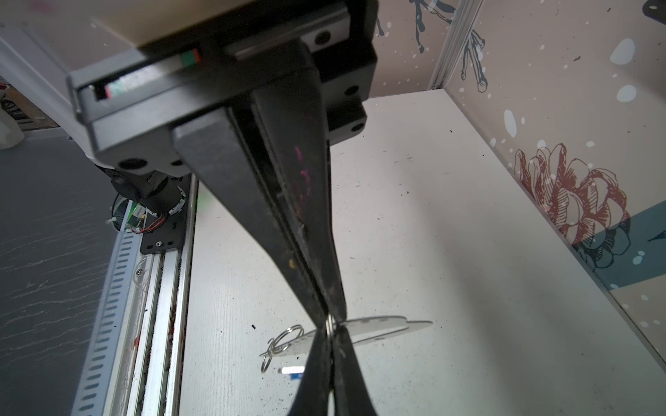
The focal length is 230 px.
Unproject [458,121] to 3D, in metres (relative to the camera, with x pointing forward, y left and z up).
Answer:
(0.646, -0.349, 0.213)

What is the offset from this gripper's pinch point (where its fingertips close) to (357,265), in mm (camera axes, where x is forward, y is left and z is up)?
(334, -47, -55)

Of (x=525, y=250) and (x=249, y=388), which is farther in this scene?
(x=525, y=250)

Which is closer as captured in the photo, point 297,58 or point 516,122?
point 297,58

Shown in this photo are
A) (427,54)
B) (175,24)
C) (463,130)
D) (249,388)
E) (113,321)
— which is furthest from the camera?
(427,54)

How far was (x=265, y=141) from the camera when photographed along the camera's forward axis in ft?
0.235

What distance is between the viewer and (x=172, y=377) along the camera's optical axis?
337 millimetres

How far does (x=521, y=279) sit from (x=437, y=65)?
0.613 m

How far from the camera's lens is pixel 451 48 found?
0.682m

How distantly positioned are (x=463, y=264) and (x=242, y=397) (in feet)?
1.355

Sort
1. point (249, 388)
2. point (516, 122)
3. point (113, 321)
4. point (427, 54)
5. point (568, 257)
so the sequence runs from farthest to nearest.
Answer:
point (427, 54), point (516, 122), point (568, 257), point (113, 321), point (249, 388)

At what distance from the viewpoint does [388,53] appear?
67.5 centimetres

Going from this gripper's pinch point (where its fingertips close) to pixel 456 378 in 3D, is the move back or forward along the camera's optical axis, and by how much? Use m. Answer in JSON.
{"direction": "forward", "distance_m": 0.250}

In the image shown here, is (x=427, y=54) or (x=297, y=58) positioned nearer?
(x=297, y=58)

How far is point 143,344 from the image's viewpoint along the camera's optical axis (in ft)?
1.168

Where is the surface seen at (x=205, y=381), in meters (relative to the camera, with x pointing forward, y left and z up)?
(0.336, 0.182, -0.238)

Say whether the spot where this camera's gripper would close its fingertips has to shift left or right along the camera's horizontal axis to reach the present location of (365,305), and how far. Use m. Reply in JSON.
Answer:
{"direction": "right", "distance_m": 0.057}

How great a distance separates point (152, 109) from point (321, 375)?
87 mm

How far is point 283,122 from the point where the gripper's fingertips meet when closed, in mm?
78

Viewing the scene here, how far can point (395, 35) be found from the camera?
0.642 m

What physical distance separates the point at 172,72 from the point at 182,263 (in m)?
0.440

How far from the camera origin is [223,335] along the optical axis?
366 millimetres

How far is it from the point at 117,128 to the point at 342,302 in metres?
0.087

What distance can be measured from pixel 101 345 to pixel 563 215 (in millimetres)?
868

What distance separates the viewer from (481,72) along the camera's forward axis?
2.062 ft

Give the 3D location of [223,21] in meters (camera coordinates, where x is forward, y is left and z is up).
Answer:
(0.070, 0.033, 0.052)

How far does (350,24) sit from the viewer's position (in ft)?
0.272
